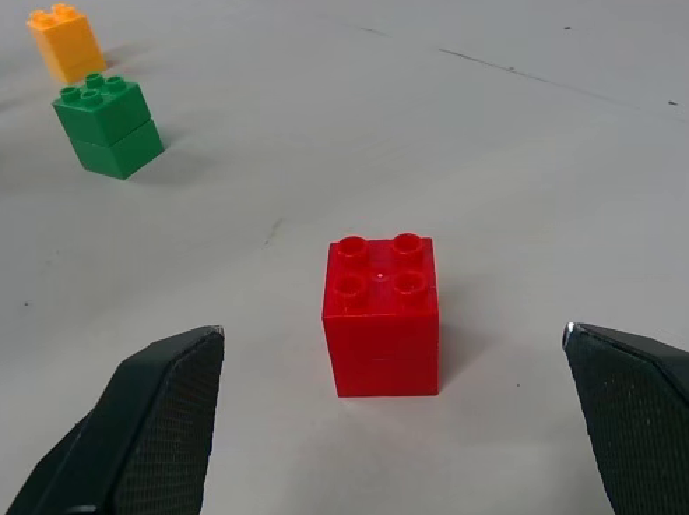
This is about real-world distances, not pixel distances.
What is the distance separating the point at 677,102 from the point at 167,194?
0.793ft

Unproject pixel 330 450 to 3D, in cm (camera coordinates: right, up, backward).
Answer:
(-0.4, -5.2, -14.6)

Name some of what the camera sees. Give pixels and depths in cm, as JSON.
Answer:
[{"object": "red cube", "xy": [382, 314], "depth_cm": 13.9}]

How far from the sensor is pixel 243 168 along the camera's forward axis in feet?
0.873

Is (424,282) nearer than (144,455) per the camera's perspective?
No

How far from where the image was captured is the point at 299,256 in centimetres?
20.8

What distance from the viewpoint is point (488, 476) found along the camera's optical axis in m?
0.134

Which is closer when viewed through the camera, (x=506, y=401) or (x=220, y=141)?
(x=506, y=401)

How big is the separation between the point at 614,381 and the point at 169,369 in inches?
2.61

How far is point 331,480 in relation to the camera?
0.455ft

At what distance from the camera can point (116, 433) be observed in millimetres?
63

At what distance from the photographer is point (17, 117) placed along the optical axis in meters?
0.340

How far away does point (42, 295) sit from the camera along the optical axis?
0.688 feet

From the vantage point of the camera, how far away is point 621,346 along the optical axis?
0.084m

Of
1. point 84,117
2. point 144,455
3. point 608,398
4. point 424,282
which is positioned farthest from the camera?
point 84,117

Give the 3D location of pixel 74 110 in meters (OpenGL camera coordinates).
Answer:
(-0.124, 0.068, -0.256)

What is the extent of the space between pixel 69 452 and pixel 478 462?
0.105 metres

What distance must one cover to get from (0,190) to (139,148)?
0.076 metres
